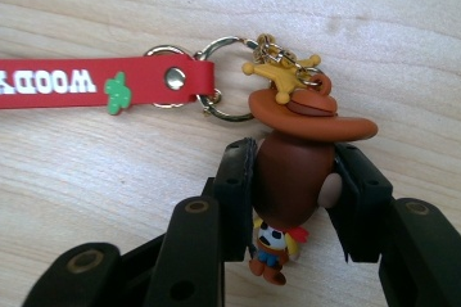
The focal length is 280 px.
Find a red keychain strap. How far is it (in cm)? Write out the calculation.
Pixel: (159, 78)
Endpoints: (103, 59), (105, 104)
Apparent span = sqrt((105 - 103)^2 + (104 - 59)^2) = 45 px
True span ≈ 1.6 cm
Distance = focal length * true span / apparent span = 280 * 1.6 / 45 = 10.0 cm
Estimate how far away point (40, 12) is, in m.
0.103
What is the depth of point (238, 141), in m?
0.107
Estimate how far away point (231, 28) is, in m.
0.105
